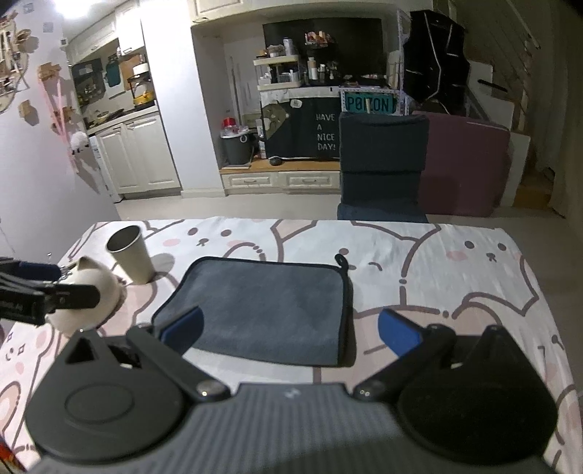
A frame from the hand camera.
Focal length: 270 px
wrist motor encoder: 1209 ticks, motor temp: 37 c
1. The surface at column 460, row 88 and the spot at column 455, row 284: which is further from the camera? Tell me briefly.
The surface at column 460, row 88 is further.
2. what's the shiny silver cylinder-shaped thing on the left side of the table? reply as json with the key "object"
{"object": "metal cup"}
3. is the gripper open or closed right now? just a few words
it's wide open
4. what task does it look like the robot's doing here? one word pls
folding
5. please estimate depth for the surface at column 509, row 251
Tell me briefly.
It's roughly 0.449 m from the lens.
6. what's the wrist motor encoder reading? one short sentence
the wrist motor encoder reads 1209 ticks.
